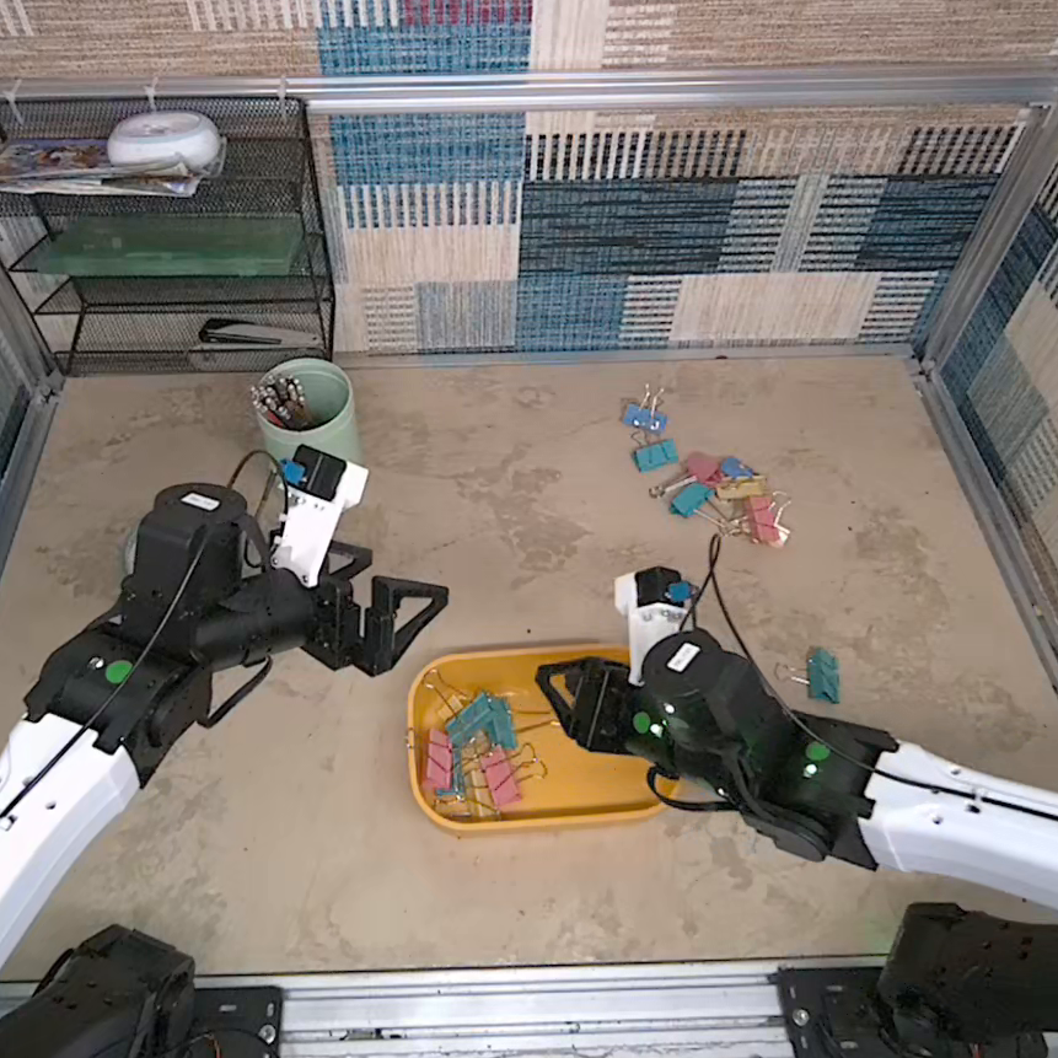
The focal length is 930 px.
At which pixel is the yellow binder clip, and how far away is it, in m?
(481, 803), 0.847 m
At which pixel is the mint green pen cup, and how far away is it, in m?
(329, 425), 0.963 m
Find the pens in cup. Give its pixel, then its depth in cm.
(280, 398), 95.4 cm
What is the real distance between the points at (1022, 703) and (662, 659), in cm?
53.8
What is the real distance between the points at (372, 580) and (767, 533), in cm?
56.1
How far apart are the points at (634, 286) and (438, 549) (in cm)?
43.0
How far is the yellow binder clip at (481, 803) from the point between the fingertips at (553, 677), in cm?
14.4
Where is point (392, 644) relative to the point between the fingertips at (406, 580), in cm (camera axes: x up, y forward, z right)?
-3.5, -7.3, -0.6
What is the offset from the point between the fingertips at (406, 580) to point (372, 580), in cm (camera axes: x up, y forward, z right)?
1.3, -9.3, -1.8
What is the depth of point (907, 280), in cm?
118.8
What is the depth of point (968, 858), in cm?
52.4
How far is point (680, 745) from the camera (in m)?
0.638
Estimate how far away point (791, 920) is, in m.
0.807
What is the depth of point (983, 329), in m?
1.164
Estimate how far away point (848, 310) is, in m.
1.228
